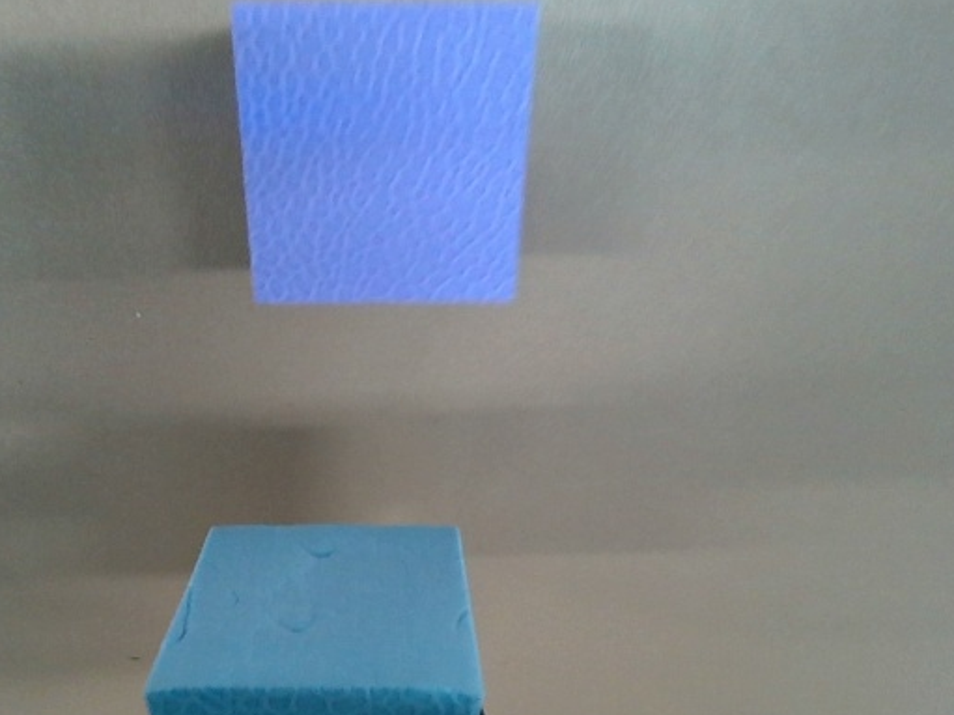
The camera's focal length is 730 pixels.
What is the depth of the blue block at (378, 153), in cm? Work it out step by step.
True span ≈ 5.8 cm
Endpoints: (243, 153), (525, 153)
Span in pixels = 525 − 243 = 282 px
Distance = focal length × true span / span in pixels = 730 × 5.8 / 282 = 15.0 cm
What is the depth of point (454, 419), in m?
0.248
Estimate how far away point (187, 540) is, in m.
0.272
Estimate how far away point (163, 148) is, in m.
0.206
